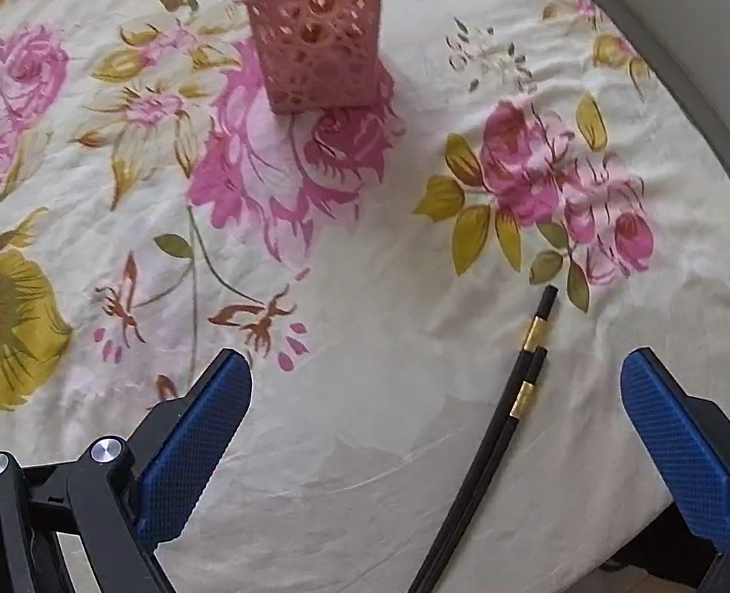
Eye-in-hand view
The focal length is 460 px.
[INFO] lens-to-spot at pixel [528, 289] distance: 24.7 centimetres
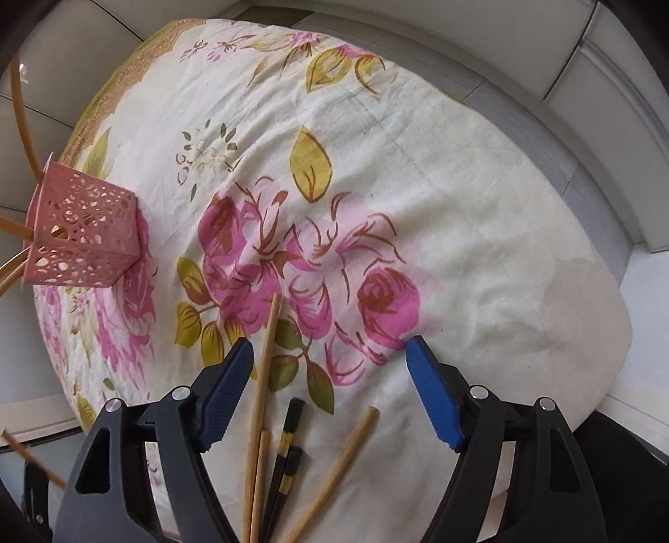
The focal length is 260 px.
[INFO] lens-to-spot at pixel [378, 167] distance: 12.6 centimetres
